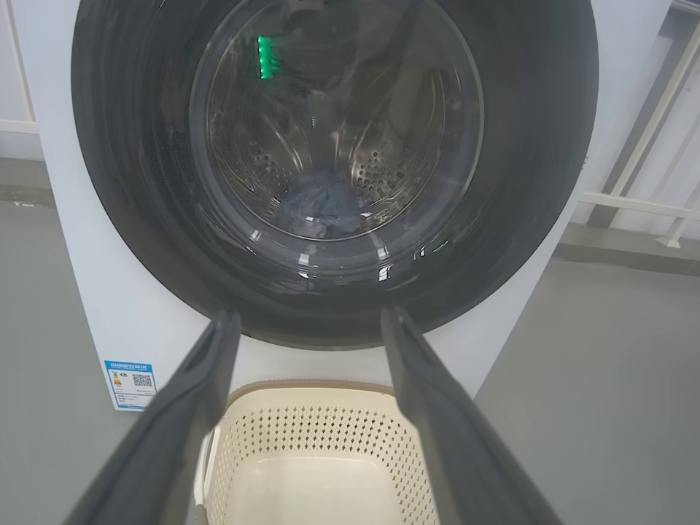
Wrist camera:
please estimate depth for point (287, 429)
A: 276 mm
B: 520 mm

B

Looking at this photo, is the white railing at (679, 211) farther from the camera than point (104, 166)?
A: No
B: Yes

B

How far from the camera would you say point (650, 22) is?
A: 323 mm
B: 1403 mm
C: 673 mm

A

depth of point (316, 109)
A: 167 mm
B: 534 mm
C: 362 mm
D: 246 mm

C

Which is closer to the camera if you compare point (256, 223) and point (332, 41)?
A: point (256, 223)
B: point (332, 41)

B

How far into the scene is point (144, 345), counting from the camera?
A: 458 mm
B: 222 mm
C: 108 mm

A

How far is the white railing at (679, 211) away from point (316, 109)?
A: 1350 mm
B: 3000 mm
C: 2013 mm
D: 906 mm

A

